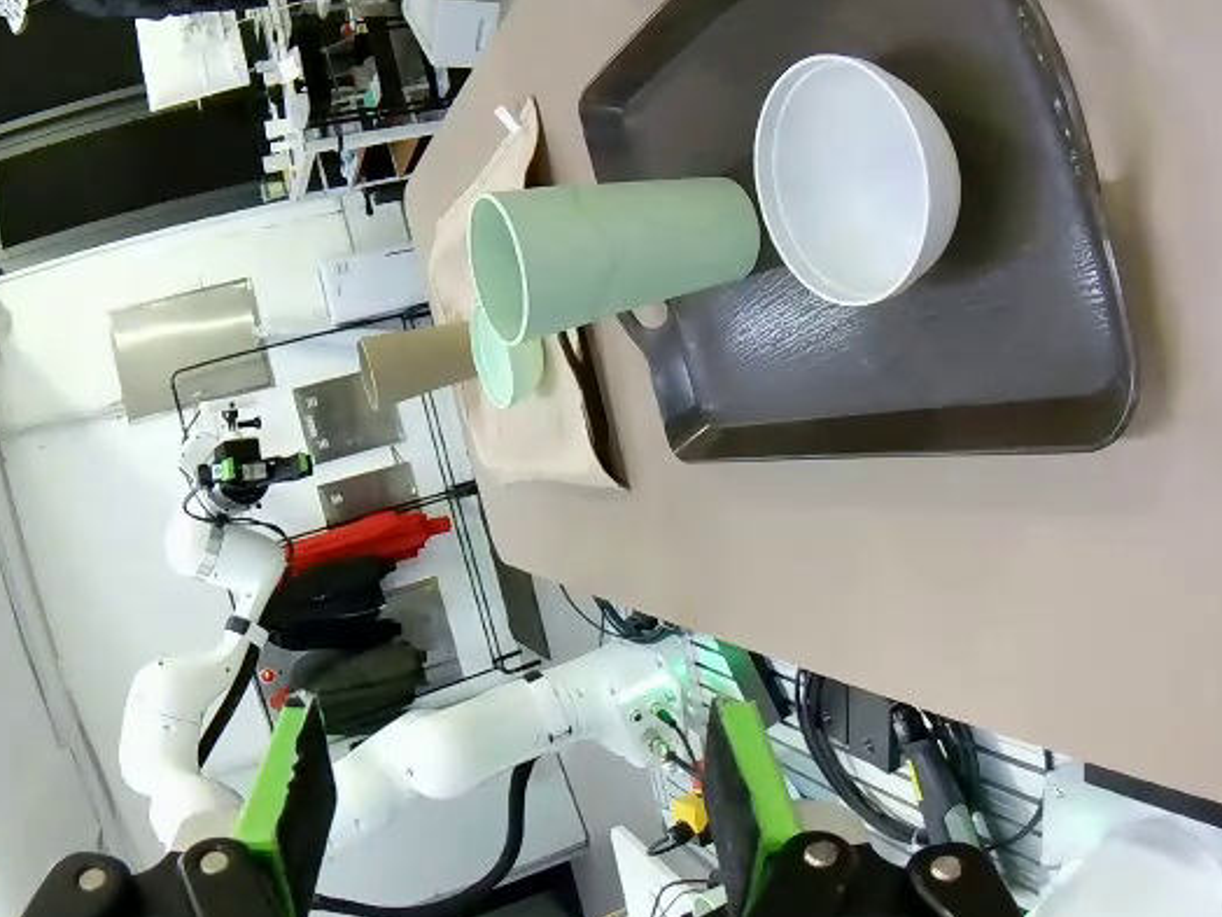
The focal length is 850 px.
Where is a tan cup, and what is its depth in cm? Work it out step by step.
Position in the image: (404, 365)
Edge pixels: (411, 333), (423, 392)
Apparent span = √((423 − 411)² + (392 − 333)²) = 60 px
True span ≈ 7.0 cm
Distance from the camera = focal length × true span ÷ apparent span = 850 × 7.0 ÷ 60 = 99.2 cm
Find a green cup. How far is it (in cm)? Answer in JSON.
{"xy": [565, 260], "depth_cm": 43.0}
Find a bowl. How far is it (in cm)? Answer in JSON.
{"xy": [854, 155], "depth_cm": 36.8}
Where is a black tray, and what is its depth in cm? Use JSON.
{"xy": [1003, 353], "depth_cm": 33.5}
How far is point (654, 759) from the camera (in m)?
1.12
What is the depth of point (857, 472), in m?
0.47
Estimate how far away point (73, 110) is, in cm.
350.3
